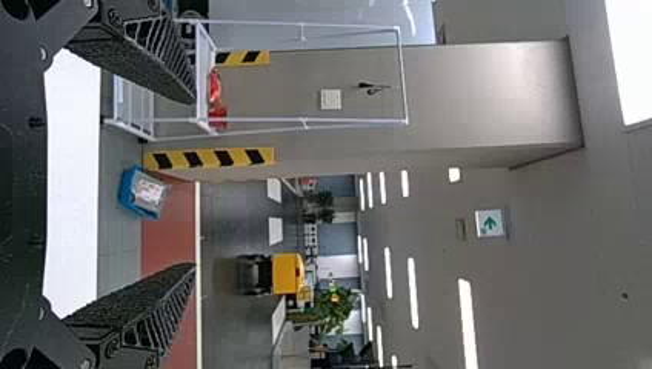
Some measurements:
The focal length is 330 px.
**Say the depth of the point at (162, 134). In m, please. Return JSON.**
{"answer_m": 2.004}

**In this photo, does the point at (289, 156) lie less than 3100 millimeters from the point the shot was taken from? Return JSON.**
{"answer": true}

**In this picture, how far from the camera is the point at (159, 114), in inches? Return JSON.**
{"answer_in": 80.4}

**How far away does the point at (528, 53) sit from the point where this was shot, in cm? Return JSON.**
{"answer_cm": 208.8}

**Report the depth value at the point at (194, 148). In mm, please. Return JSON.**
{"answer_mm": 2007}

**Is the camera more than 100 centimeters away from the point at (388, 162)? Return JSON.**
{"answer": true}

